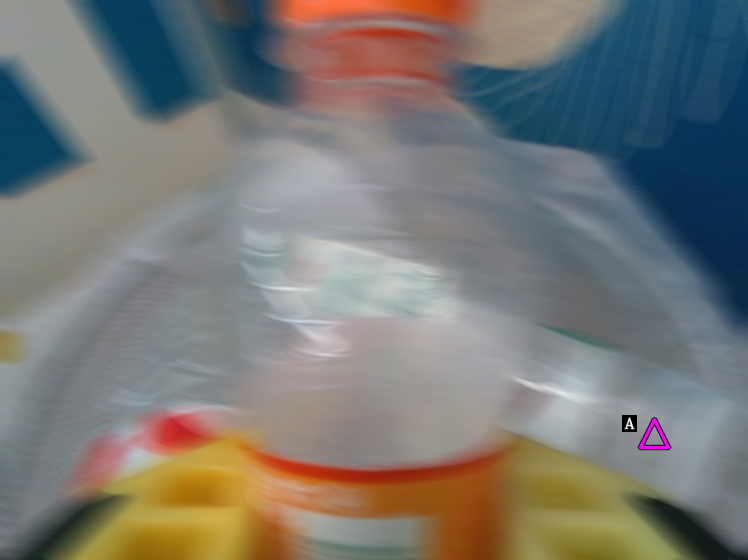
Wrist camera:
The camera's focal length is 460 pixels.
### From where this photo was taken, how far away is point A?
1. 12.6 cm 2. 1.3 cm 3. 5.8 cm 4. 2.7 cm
1

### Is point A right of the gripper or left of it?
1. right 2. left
1

